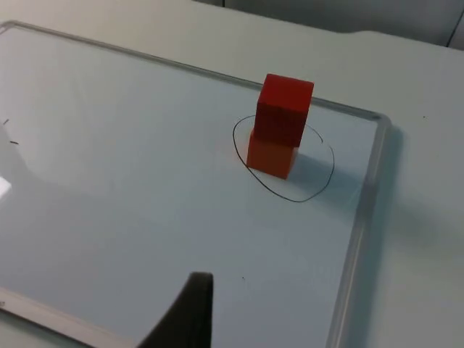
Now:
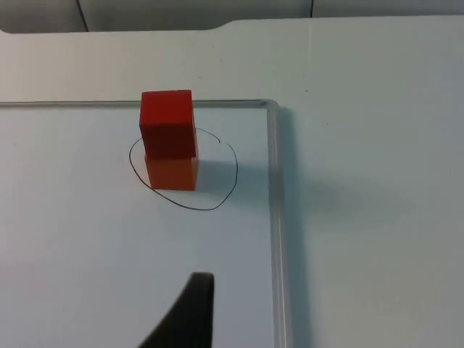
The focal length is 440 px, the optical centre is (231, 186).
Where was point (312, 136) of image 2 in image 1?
[417, 162]
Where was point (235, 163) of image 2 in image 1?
[332, 165]
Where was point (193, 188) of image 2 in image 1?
[285, 177]
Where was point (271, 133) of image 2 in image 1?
[376, 147]
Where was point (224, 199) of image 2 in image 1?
[312, 195]
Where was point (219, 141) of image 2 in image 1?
[322, 140]
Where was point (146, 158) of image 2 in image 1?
[251, 135]
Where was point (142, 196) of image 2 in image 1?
[236, 171]
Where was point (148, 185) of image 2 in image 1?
[244, 162]
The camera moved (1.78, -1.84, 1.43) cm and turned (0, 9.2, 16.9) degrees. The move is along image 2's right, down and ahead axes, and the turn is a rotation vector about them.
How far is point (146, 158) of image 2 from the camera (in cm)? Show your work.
Same point in image 1: (251, 135)
Lens distortion: small
With the camera's turn undone = (251, 135) rotated by (0, -9.2, -16.9) degrees = (165, 141)
Shift in x = 165 − 146 = 19 px
Pixels from centre = 165 − 231 = -66 px
Depth = (focal length × move right − pixels from centre × move ahead) ÷ shift = (440 × 1.78 − (-66) × 1.43) ÷ 19 = (783.2 − (-94.38)) ÷ 19 = 877.58 ÷ 19 = 46.2 cm
